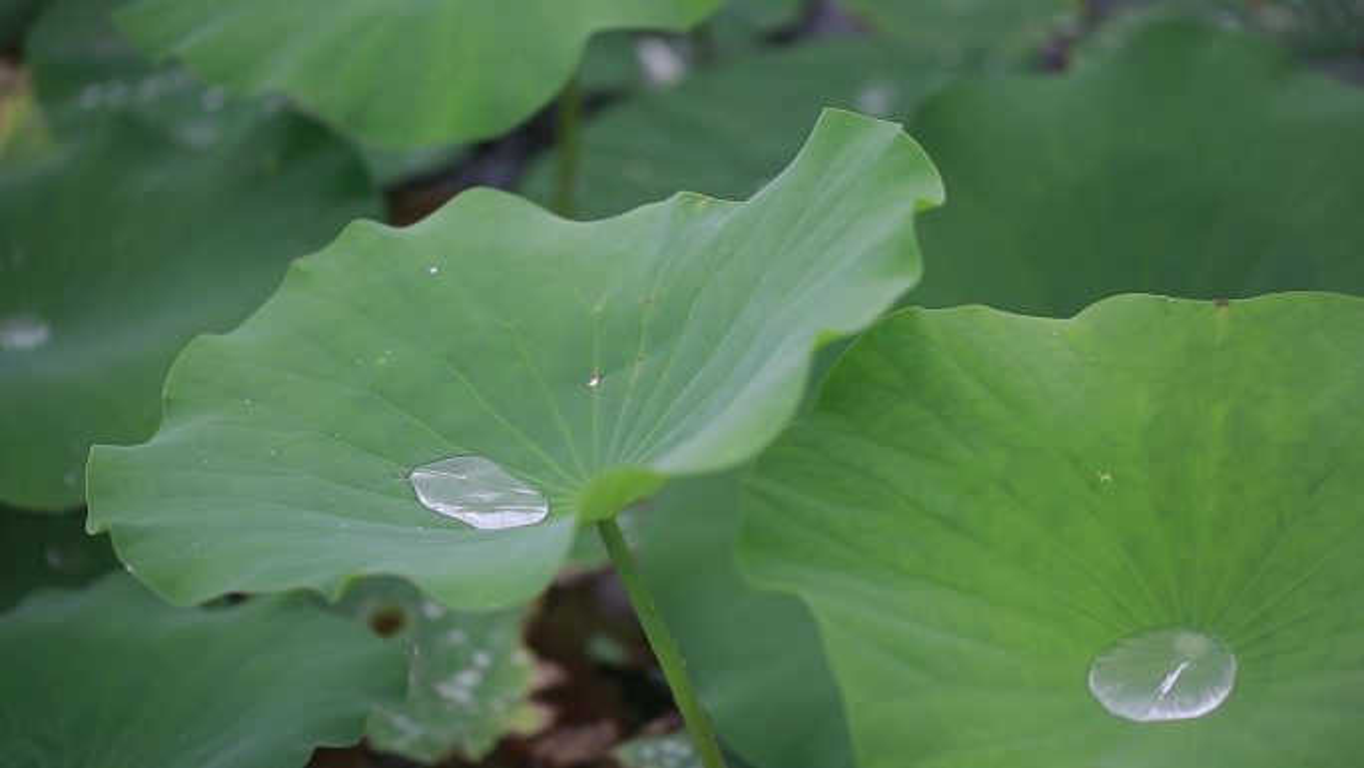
Estimate the physical length of the large green lotus leaf @ <509, 376> from the picture.
(A) 376 millimeters (B) 234 millimeters (C) 604 millimeters
(A)
Estimate the physical length of the small water bead @ <1163, 675> from the picture.
(A) 136 millimeters (B) 56 millimeters (C) 87 millimeters
(B)
How long would a straight line from the large green lotus leaf @ <509, 376> to the small water bead @ <1163, 675> be?
(A) 112 millimeters (B) 184 millimeters (C) 303 millimeters
(C)
